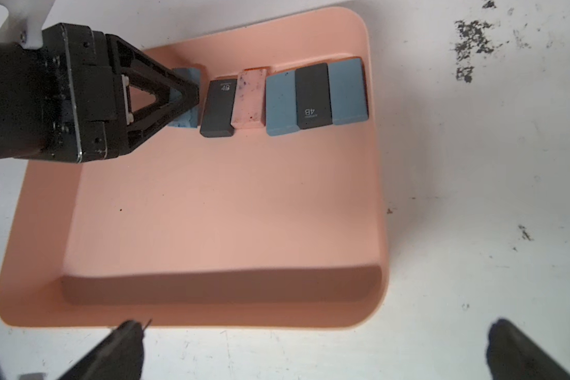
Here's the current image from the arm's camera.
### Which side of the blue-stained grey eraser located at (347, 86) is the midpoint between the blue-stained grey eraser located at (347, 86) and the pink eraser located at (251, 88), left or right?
left

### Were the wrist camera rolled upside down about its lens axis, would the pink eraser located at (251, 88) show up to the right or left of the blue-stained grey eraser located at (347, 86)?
right

